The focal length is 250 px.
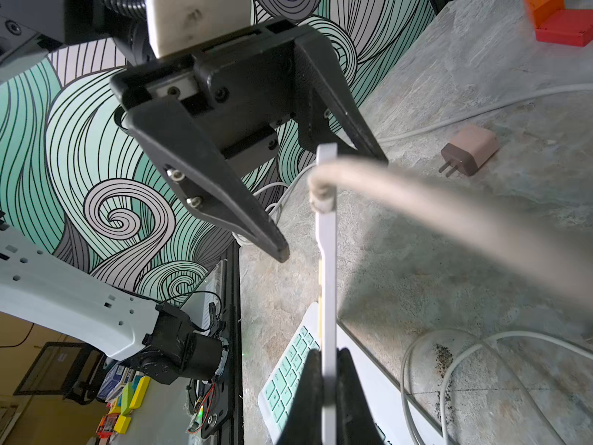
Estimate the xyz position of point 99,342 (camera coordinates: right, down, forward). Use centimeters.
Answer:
(-25.5, 14.6, 36.2)

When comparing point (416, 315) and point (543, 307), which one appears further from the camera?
point (416, 315)

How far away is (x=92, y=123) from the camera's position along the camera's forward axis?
541 millimetres

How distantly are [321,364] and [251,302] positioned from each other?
0.44 metres

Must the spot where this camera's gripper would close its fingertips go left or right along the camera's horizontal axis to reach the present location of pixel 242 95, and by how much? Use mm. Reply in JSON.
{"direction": "left", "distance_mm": 41}

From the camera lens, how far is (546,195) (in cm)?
19.3

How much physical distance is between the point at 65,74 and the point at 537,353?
0.76 m

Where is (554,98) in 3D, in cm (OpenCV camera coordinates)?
(25.8, -11.6, 21.9)

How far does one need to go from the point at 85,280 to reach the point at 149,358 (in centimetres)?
13.3

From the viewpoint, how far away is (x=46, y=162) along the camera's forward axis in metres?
0.56

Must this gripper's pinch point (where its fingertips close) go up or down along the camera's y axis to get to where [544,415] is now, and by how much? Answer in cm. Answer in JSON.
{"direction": "down", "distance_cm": 6.9}

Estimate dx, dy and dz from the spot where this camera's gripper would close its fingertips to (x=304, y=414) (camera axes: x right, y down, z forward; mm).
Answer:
(-10, -3, -29)

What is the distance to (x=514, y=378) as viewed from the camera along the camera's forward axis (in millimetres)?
164

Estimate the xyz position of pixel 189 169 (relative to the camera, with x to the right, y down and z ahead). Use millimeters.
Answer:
(-46, -22, 115)

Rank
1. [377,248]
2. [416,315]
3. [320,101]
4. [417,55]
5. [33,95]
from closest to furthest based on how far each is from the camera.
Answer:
[320,101] → [416,315] → [377,248] → [417,55] → [33,95]

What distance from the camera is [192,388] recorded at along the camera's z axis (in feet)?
1.58

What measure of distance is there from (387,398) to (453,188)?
21.4cm

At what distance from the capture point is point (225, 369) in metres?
0.44

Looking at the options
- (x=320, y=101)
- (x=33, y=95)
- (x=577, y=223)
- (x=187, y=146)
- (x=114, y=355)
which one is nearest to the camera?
(x=187, y=146)

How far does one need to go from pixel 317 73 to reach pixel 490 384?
0.24 metres

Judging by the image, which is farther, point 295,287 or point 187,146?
point 295,287

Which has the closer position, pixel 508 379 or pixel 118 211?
pixel 508 379

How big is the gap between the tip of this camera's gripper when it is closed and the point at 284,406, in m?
0.27

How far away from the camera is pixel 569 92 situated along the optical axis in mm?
211

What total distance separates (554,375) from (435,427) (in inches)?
3.66

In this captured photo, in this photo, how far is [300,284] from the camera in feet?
1.33

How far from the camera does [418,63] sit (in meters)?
0.45
